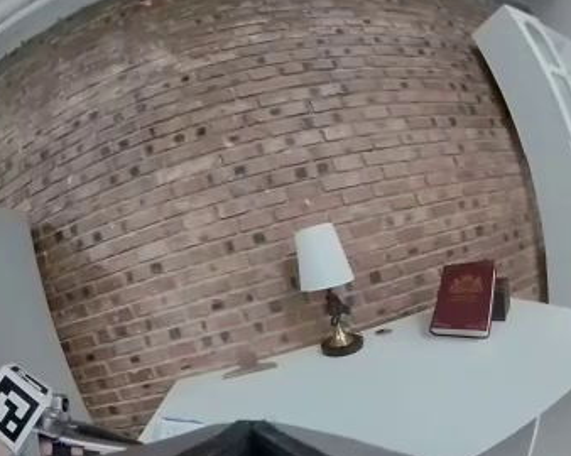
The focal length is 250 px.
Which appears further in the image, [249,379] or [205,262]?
[205,262]

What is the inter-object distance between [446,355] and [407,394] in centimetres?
17.5

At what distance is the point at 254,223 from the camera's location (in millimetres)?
845

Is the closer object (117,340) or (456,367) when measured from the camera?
(456,367)

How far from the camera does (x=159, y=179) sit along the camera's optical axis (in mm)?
826

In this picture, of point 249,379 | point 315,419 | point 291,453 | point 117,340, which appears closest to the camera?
point 291,453

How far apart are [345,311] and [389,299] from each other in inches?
9.07

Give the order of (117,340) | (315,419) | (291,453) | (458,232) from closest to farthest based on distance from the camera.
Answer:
(291,453) → (315,419) → (117,340) → (458,232)

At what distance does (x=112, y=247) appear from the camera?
2.525 feet

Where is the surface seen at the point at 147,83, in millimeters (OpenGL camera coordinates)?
(-494, 574, -871)

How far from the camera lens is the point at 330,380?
0.54 meters

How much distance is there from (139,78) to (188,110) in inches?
10.49

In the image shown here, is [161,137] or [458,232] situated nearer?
[161,137]

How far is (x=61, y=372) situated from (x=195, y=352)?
487 mm

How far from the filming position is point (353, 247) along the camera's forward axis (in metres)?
0.88

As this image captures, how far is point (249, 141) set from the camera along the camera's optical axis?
34.78 inches

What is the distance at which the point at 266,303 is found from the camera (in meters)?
0.81

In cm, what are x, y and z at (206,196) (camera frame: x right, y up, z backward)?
(-25.7, 11.0, -83.8)

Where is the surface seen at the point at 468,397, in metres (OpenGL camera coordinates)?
(0.342, -0.277, -0.344)

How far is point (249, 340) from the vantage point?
0.79 m

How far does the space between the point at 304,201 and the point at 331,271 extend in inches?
11.35

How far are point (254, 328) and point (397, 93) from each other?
105.4cm

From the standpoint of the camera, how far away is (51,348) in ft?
1.88
